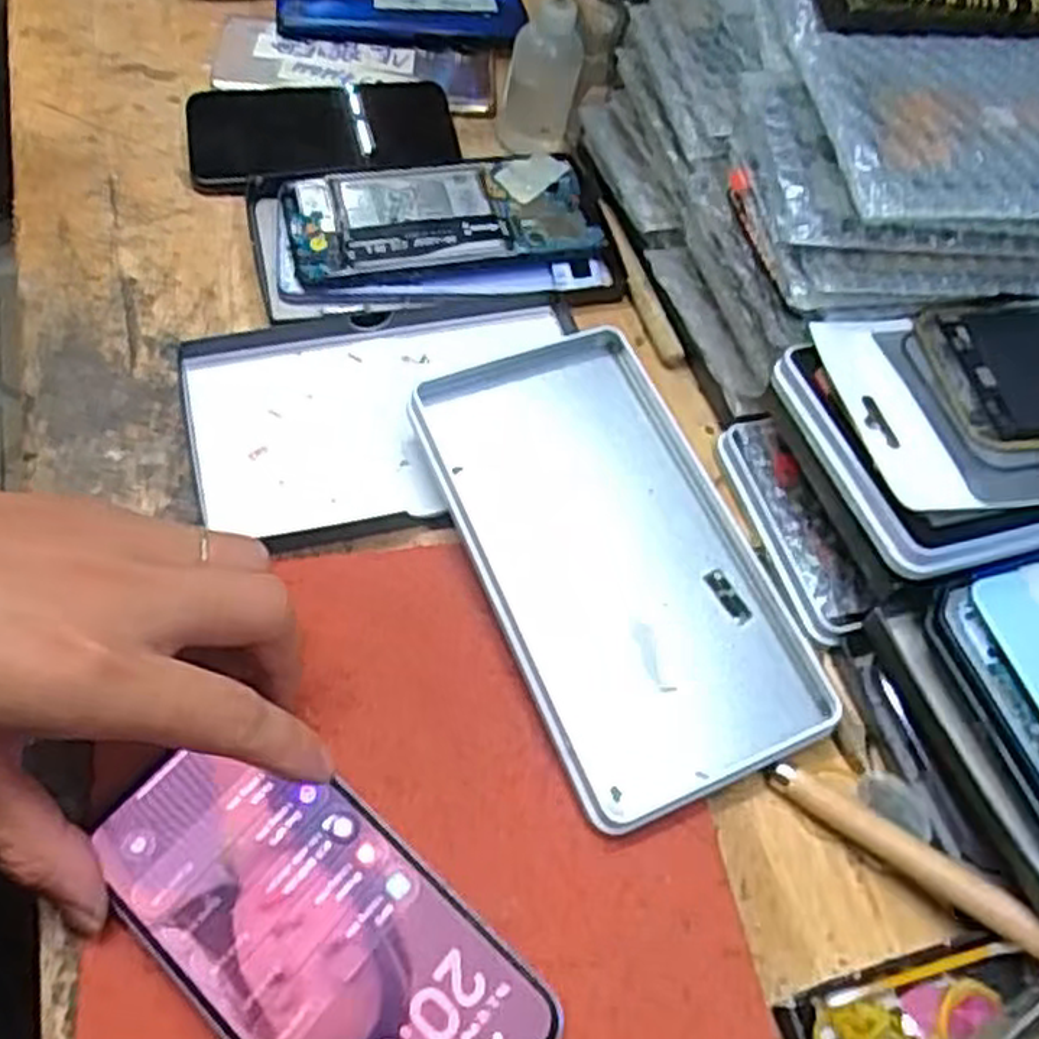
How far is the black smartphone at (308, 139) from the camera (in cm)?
52.7
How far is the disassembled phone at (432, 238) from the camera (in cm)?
48.5
